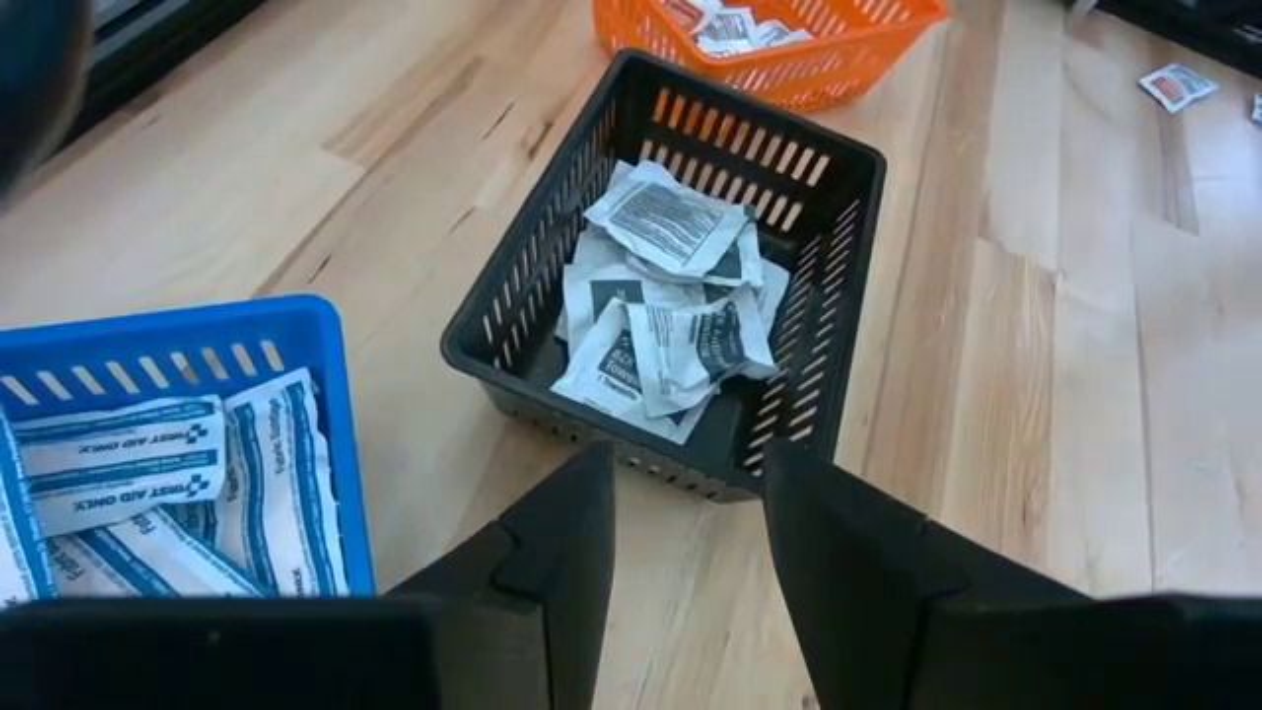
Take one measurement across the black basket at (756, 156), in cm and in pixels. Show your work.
Actual span ≈ 11.3 cm
Edges: (521, 211), (852, 349)
Span in pixels = sqrt((852 - 521)^2 + (349 - 211)^2) = 359 px
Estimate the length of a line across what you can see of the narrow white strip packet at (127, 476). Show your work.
Actual span ≈ 2.8 cm
Edges: (116, 410), (134, 513)
Span in pixels = sqrt((134 - 116)^2 + (513 - 410)^2) = 105 px
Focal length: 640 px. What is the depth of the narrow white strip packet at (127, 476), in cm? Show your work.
Distance = focal length * actual span / span in pixels = 640 * 2.8 / 105 = 17.1 cm
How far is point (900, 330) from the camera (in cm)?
28.4
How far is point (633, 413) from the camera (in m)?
0.223
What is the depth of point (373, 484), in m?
0.207
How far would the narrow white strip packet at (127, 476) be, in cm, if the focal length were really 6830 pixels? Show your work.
Distance = focal length * actual span / span in pixels = 6830 * 2.8 / 105 = 182.1 cm
